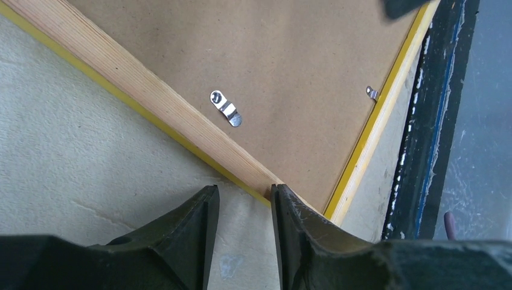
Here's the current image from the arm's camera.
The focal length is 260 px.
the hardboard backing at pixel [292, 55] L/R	Right.
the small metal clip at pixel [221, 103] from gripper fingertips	0.05 m.
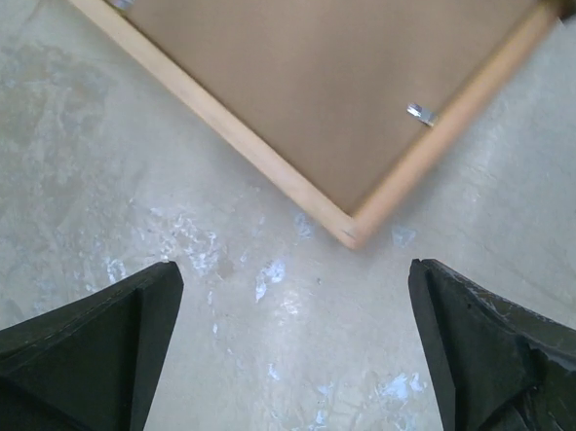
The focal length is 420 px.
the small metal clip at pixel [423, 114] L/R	Right.
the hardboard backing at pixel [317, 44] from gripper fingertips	0.18 m.
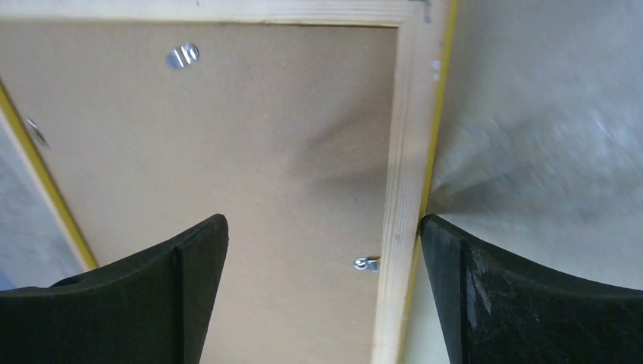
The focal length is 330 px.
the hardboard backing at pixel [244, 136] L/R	Left.
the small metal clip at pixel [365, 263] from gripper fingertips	0.05 m.
